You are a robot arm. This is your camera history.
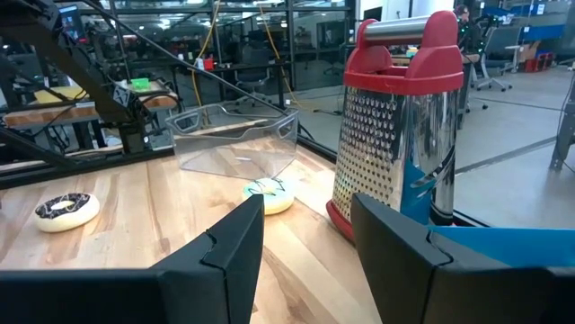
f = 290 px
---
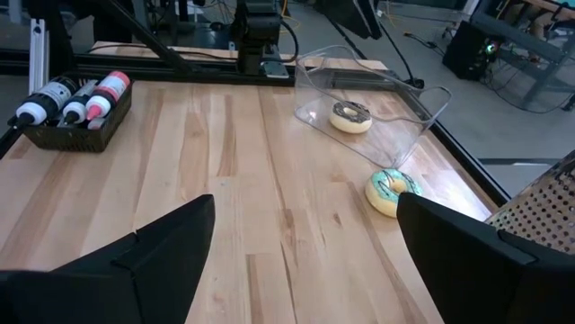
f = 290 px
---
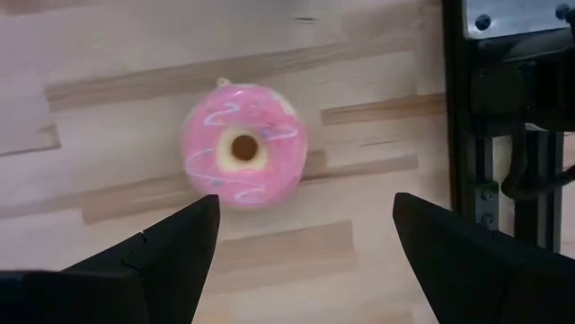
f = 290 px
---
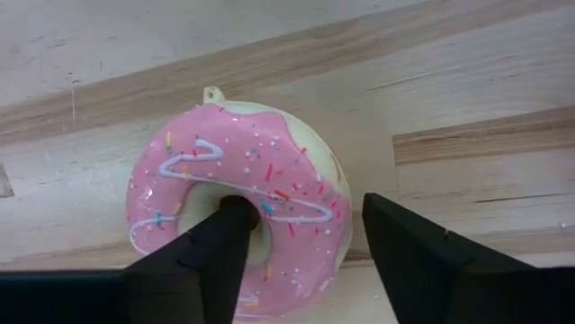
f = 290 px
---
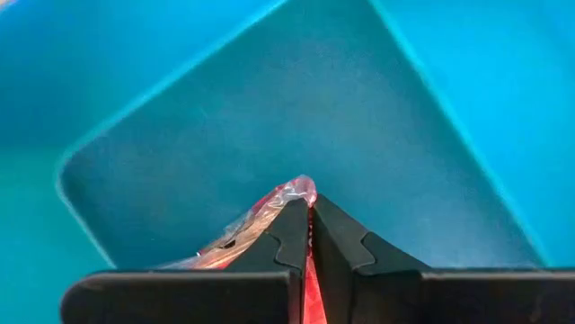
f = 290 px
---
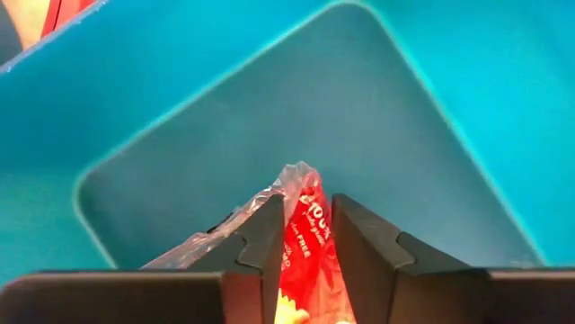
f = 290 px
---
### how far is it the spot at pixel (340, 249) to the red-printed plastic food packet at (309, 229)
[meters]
0.02

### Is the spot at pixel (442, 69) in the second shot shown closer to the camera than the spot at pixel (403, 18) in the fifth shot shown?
No.

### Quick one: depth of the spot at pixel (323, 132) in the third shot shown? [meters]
0.22

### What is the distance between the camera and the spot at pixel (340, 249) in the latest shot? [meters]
0.09

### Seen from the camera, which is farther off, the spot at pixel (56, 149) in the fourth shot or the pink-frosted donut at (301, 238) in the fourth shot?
spot at pixel (56, 149) in the fourth shot

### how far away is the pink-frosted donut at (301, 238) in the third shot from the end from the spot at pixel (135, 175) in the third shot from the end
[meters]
0.06

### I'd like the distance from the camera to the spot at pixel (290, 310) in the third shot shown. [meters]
0.25

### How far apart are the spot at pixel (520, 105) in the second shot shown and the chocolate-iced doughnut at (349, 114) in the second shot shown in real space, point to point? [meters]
3.27

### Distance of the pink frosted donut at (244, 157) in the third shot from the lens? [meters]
0.20

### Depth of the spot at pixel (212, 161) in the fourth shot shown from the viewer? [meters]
0.09

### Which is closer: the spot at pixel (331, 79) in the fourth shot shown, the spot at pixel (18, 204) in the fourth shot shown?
spot at pixel (331, 79) in the fourth shot shown

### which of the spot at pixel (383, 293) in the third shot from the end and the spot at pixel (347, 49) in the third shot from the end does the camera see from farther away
spot at pixel (383, 293) in the third shot from the end

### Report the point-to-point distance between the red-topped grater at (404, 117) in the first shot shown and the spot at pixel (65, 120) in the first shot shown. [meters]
1.68

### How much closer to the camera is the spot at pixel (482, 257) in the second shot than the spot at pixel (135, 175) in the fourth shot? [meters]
0.03

